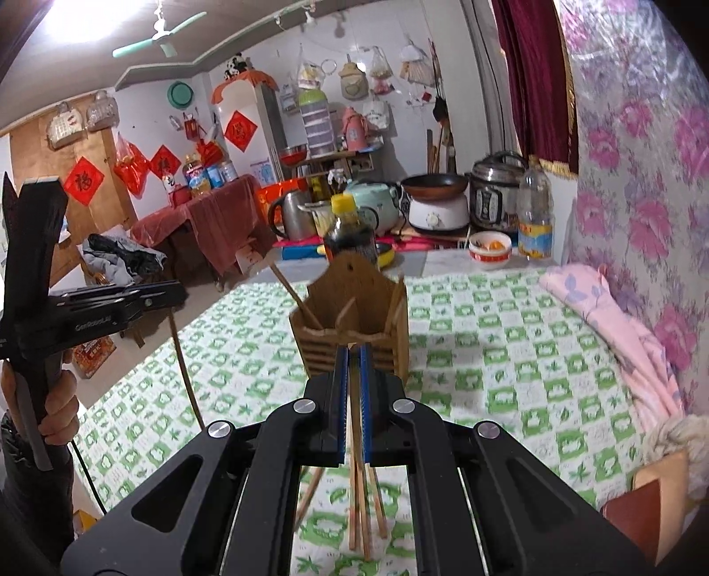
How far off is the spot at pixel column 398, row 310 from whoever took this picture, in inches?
12.6
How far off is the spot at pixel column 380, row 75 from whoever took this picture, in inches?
73.8
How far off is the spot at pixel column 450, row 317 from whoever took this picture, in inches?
20.0
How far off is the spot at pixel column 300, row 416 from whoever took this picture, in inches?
2.9
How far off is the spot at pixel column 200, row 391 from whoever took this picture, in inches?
16.3
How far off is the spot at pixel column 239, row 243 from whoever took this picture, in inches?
80.8
